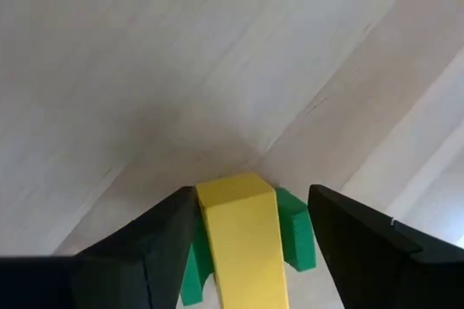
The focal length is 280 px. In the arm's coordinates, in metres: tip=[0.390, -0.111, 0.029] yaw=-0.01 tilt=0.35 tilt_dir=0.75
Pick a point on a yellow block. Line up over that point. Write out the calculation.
Yellow block: pixel (240, 236)
Going straight down, the gripper lands at: (246, 202)
Gap right in the image ≈ -0.003 m
Gap up in the image ≈ -0.015 m
Image right, in the arm's axes = (cos(yaw), sin(yaw)) = (cos(-0.01), sin(-0.01)) = (1.000, -0.010)
Image up, in the arm's axes = (-sin(yaw), cos(yaw)) = (0.010, 1.000)
Move = gap right · image right + gap up · image up = -0.003 · (1.000, -0.010) + (-0.015) · (0.010, 1.000) = (-0.003, -0.015) m
Goal = tip + move = (0.390, -0.111) + (-0.003, -0.015) = (0.387, -0.126) m
Distance to move = √((-0.003)² + (-0.015)²) = 0.015 m
Lined up already (within 0.02 m)? 0.015 < 0.02, so yes
